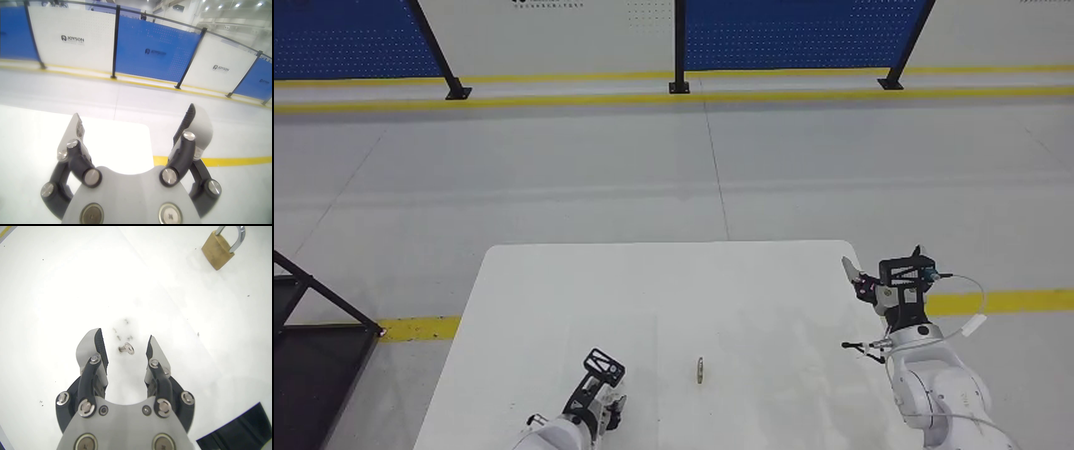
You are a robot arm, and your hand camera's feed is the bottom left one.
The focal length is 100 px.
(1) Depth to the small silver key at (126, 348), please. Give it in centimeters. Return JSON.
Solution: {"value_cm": 16.0}
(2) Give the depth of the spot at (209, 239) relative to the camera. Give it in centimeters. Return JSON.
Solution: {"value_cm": 12.7}
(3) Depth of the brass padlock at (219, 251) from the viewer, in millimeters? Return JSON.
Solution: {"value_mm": 125}
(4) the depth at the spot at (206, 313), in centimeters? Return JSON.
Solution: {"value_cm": 15.1}
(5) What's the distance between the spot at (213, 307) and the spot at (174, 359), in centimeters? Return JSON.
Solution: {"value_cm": 9.9}
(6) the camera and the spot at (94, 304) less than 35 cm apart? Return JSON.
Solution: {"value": true}
